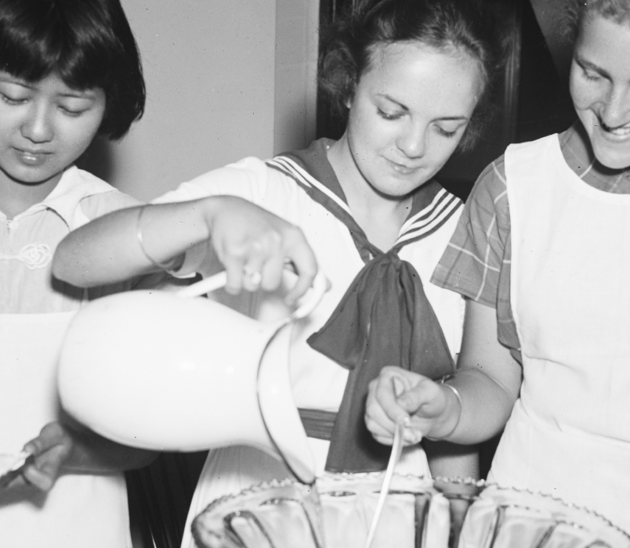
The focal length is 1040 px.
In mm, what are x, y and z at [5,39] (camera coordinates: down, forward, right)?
(-270, 1215, -356)

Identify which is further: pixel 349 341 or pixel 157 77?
pixel 157 77

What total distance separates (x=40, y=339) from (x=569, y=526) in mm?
731

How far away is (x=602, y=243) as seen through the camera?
46.7 inches

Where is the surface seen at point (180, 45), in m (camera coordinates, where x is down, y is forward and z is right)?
(-0.43, 1.96, -0.25)

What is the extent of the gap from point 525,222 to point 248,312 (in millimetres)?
360

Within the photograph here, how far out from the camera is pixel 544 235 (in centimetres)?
121

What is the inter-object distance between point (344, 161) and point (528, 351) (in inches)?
13.5

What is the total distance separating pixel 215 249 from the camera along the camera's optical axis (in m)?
1.00

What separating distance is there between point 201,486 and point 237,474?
0.19ft

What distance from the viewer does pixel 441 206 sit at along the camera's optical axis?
1.37 m

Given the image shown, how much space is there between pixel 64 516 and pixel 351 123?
62 centimetres

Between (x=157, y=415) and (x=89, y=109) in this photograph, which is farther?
(x=89, y=109)

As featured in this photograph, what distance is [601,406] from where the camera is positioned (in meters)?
1.18

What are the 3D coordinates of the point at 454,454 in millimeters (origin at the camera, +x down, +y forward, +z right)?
(248, 1420, 192)

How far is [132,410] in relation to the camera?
93 cm

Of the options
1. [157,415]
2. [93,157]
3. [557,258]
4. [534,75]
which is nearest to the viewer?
[157,415]

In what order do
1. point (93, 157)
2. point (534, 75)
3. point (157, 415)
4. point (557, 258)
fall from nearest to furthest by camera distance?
point (157, 415) → point (557, 258) → point (93, 157) → point (534, 75)

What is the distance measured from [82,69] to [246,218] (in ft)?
1.18

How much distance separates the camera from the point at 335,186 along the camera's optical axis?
4.37 ft

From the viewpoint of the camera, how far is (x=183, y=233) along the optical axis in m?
1.06

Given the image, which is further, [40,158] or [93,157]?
[93,157]

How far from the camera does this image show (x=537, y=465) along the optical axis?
4.00ft
